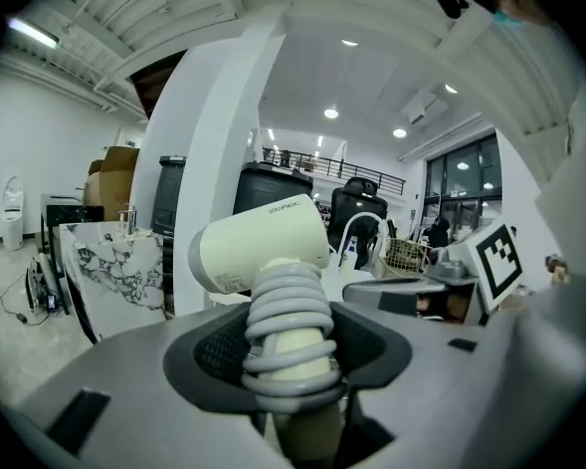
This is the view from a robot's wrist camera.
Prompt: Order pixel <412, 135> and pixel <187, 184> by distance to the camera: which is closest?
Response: pixel <187, 184>

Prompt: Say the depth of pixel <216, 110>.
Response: 0.58 m

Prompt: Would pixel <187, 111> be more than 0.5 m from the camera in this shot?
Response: yes

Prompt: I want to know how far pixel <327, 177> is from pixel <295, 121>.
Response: 2.75 m

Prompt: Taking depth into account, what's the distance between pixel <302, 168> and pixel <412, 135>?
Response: 4.84 m

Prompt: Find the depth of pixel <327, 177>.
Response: 6.13 m

